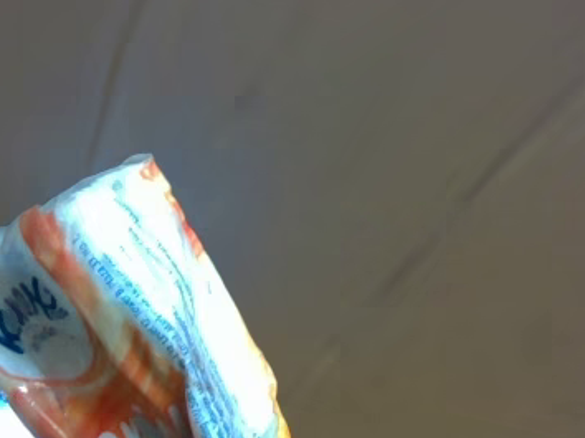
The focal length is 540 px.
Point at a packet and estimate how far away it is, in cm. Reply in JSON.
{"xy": [81, 303], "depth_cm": 8.9}
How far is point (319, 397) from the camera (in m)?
0.328
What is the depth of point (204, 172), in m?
0.223
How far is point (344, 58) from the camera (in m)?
0.187
